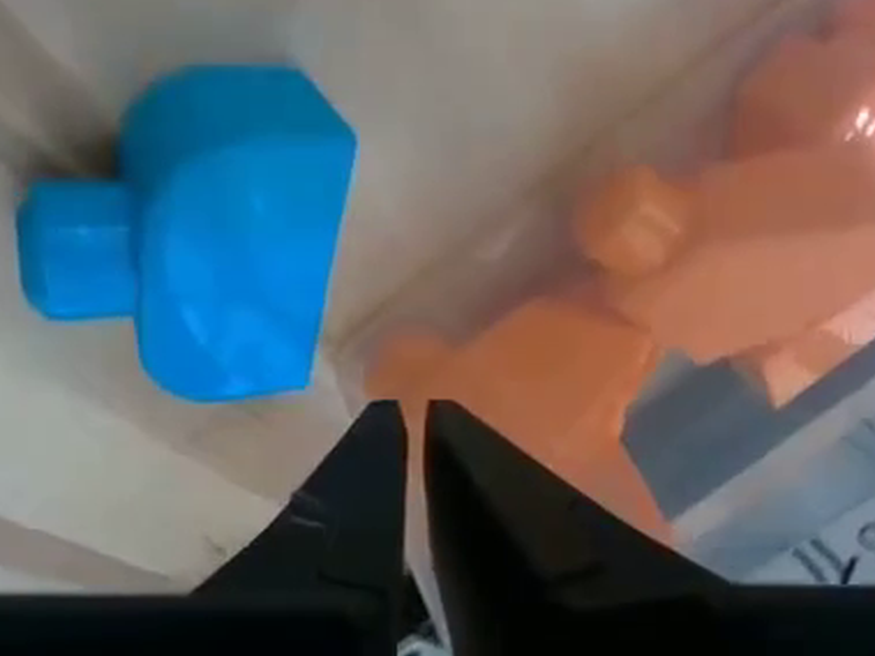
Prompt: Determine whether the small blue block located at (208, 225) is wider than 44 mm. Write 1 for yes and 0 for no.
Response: 1

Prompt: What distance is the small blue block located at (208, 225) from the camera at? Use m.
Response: 0.143 m

